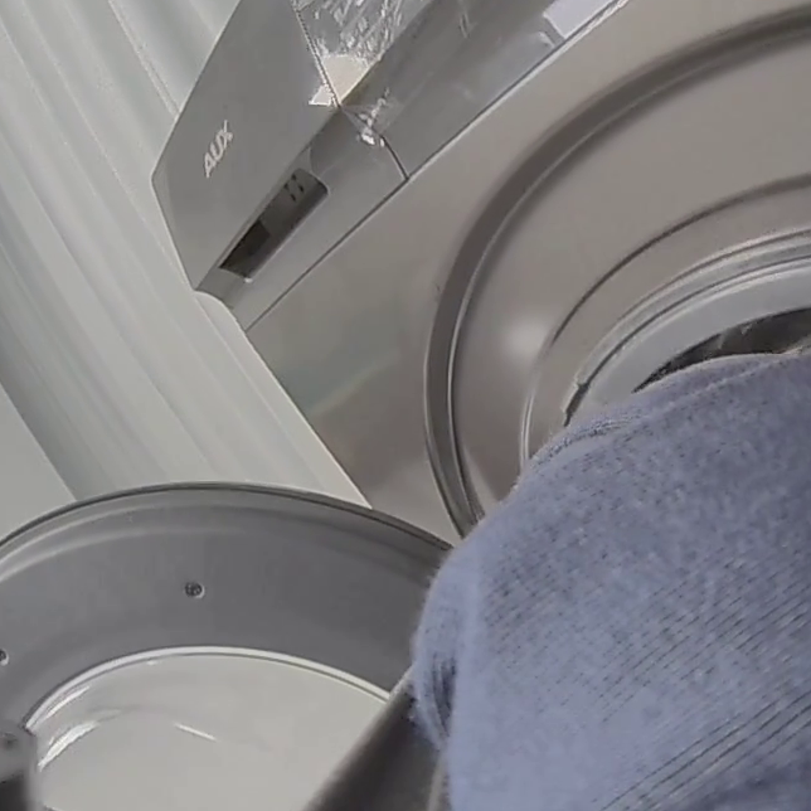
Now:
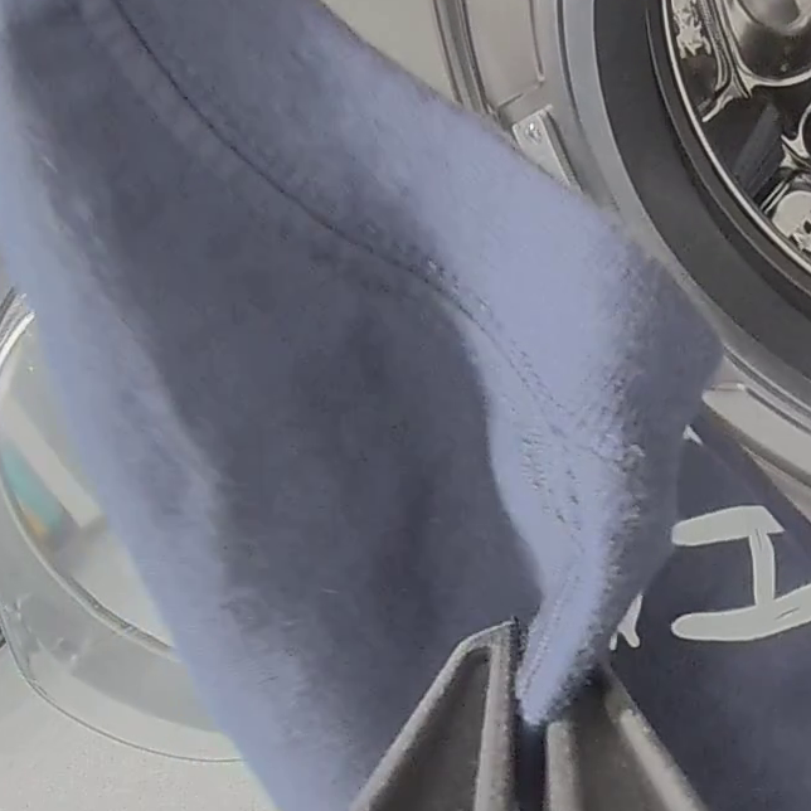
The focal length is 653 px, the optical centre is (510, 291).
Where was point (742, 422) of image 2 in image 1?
hidden
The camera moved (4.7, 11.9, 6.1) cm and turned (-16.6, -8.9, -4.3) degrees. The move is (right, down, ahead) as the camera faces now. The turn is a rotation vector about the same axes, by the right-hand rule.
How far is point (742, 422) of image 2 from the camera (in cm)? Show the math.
In image 1: hidden, so can't triangulate
Depth by eye ≈ 34.4 cm
